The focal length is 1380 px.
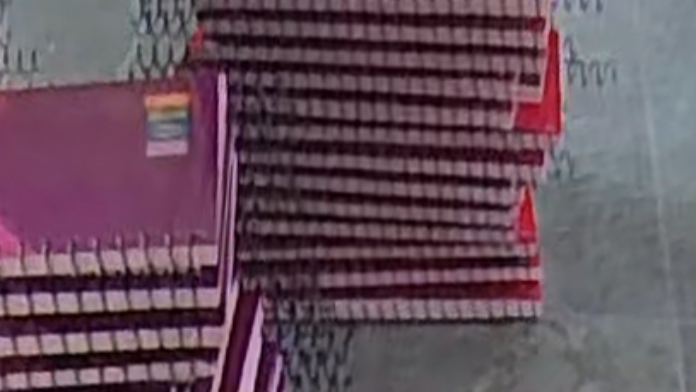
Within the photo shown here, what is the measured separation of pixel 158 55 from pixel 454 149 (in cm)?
12.0

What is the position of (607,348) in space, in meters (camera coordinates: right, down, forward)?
(0.105, 0.061, 0.558)

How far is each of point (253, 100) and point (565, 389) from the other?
0.17 m

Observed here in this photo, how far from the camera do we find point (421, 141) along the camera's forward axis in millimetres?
534

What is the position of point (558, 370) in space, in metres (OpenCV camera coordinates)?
(0.083, 0.069, 0.547)

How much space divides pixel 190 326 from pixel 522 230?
0.24 m

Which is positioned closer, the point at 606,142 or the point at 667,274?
the point at 667,274

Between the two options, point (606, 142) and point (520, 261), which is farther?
point (606, 142)

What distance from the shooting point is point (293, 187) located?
551 millimetres

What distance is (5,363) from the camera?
0.35m

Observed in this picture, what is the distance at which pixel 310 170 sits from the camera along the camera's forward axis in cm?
54.6

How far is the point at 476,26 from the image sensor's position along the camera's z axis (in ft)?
1.66

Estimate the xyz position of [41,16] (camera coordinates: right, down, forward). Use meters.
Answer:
(-0.182, -0.107, 0.813)

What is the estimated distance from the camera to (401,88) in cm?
52.3

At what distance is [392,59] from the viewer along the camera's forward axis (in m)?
0.52

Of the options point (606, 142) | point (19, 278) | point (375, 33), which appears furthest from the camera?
point (606, 142)

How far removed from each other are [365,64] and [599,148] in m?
0.19

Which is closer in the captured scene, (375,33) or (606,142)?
(375,33)

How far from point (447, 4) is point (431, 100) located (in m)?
0.04

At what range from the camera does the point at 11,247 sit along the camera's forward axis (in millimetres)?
345

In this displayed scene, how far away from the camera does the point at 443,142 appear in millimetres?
534

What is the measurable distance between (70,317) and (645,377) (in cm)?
27.4

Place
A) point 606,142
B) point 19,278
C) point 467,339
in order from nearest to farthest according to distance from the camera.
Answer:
point 19,278
point 467,339
point 606,142
